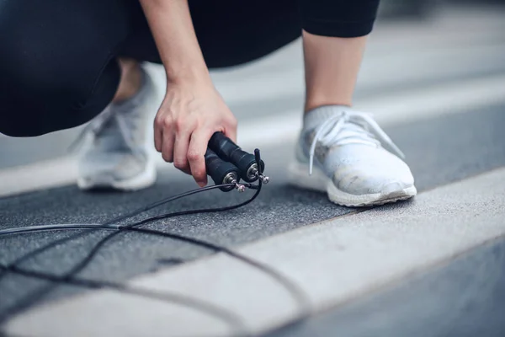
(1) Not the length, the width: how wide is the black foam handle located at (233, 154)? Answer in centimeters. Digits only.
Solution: 2.5
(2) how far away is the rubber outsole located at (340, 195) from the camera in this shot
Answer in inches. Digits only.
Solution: 49.7
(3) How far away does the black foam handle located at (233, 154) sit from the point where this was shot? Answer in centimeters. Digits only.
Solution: 119.4
